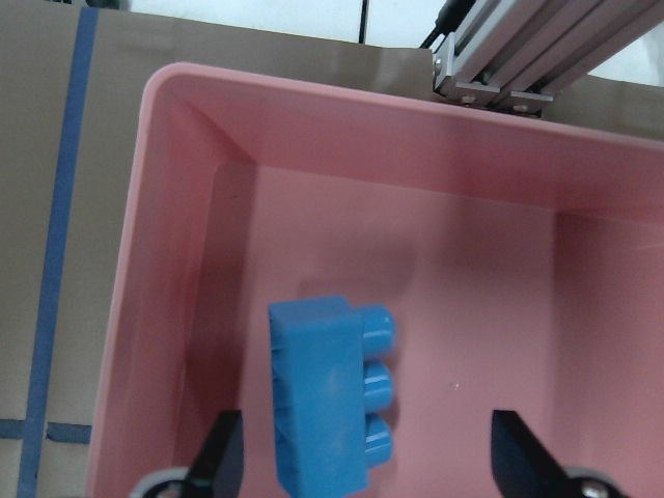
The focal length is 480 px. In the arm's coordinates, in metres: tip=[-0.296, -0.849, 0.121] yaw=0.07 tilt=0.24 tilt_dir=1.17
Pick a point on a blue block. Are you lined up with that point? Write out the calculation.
Blue block: at (330, 383)
Spot straight below the gripper: (346, 385)
Error right in the image: about -0.008 m
Error up in the image: about 0.002 m
Image right, in the arm's axes = (cos(yaw), sin(yaw)) = (cos(0.07), sin(0.07)) = (0.998, 0.070)
Image up, in the arm's axes = (-sin(yaw), cos(yaw)) = (-0.070, 0.998)
Move = error right * image right + error up * image up = -0.008 * (0.998, 0.070) + 0.002 * (-0.070, 0.998) = (-0.008, 0.001) m
Target = tip + move = (-0.296, -0.849) + (-0.008, 0.001) = (-0.304, -0.848) m
Length of the move = sqrt((-0.008)^2 + 0.001^2) = 0.008 m
Lined up (within 0.02 m)? 0.008 < 0.02, so yes
